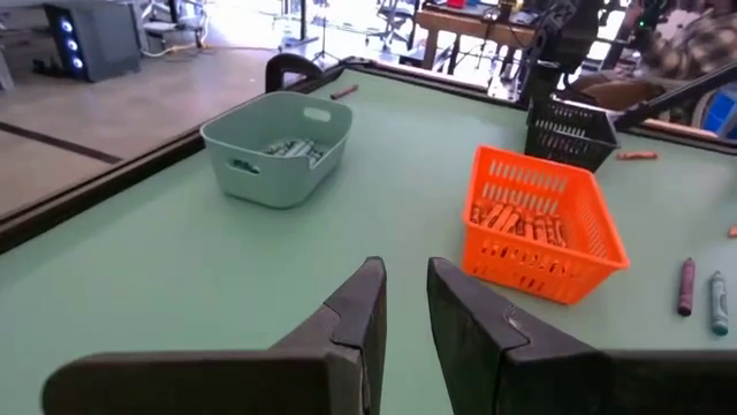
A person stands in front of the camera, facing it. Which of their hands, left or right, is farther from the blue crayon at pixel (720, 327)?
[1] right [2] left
[1]

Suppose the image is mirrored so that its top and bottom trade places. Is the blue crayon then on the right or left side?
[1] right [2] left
[1]

